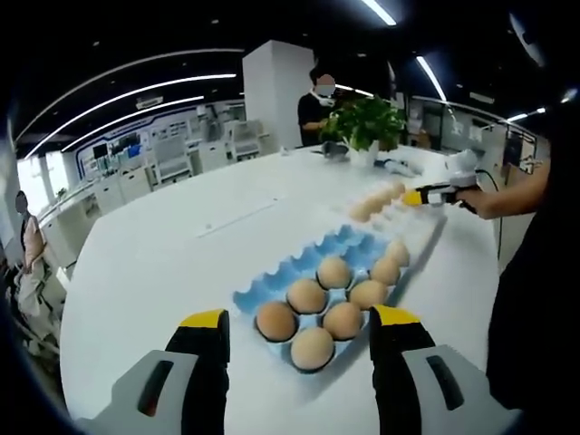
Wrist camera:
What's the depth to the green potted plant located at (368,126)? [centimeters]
66.0
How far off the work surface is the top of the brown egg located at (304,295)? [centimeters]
5.4
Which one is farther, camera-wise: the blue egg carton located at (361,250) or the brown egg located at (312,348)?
blue egg carton
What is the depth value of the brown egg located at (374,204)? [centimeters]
38.8
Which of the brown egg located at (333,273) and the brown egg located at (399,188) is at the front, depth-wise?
brown egg located at (333,273)
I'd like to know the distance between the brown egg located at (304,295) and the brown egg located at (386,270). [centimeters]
11.0
